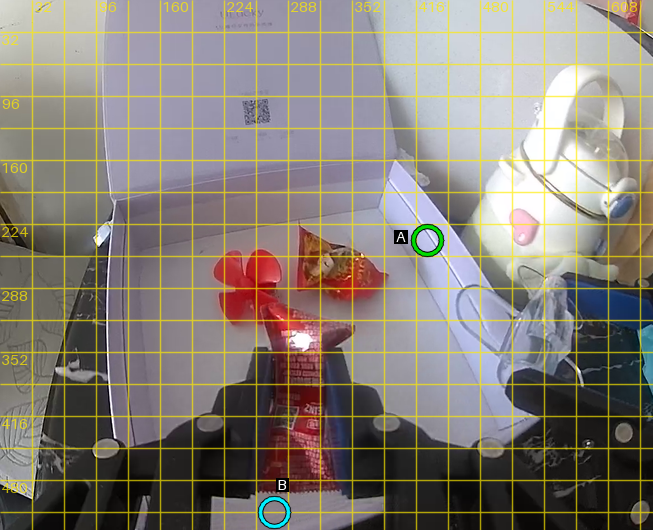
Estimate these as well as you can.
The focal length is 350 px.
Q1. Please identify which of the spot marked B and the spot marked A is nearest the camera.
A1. The spot marked B

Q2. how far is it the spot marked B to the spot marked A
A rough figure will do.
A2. 0.21 metres

